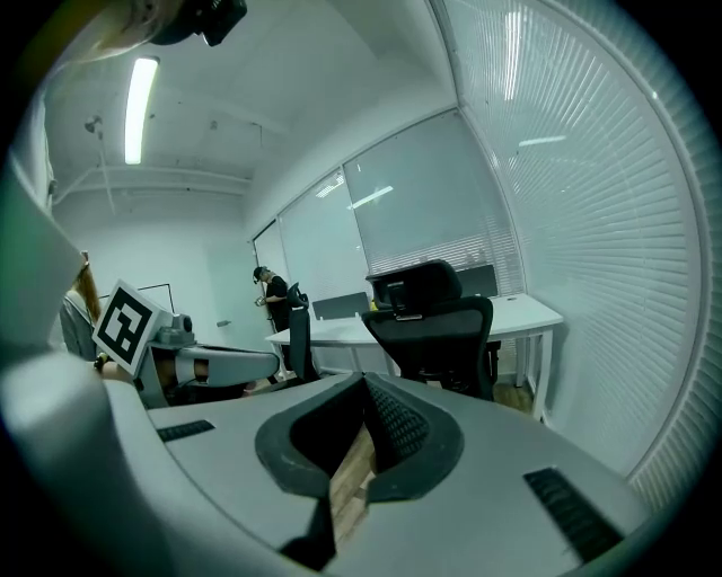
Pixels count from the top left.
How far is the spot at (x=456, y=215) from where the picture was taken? 117 cm
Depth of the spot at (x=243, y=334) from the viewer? 246 cm
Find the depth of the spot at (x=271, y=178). 226 cm
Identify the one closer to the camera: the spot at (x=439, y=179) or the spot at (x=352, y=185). the spot at (x=439, y=179)
